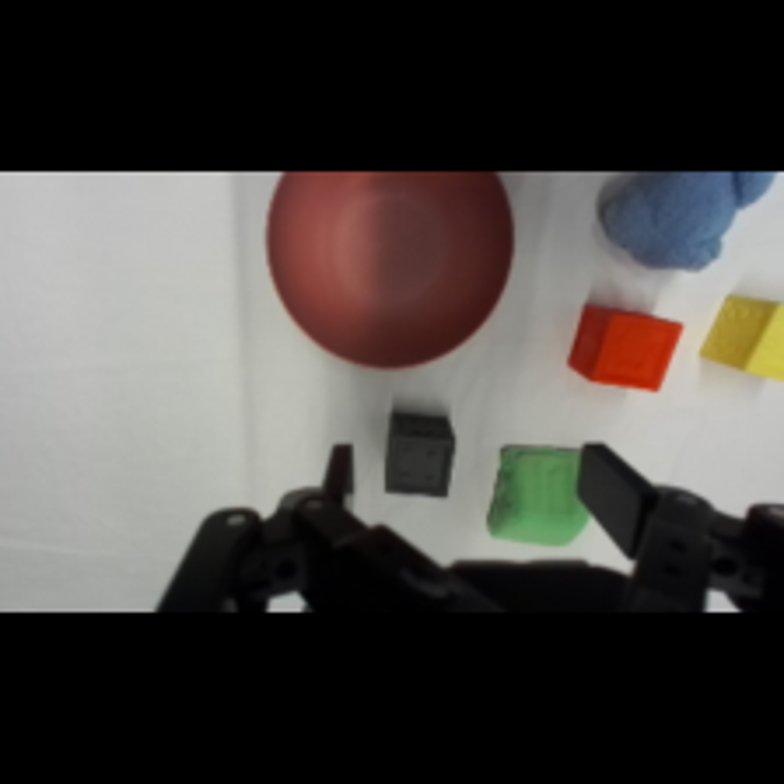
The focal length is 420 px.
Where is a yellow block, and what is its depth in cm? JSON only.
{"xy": [747, 334], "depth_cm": 33.9}
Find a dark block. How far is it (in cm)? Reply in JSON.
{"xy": [421, 456], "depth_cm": 36.9}
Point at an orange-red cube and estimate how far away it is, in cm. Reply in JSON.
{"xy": [610, 348], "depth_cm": 33.4}
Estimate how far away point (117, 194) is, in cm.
34.9
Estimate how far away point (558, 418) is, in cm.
40.6
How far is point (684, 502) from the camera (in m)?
0.108
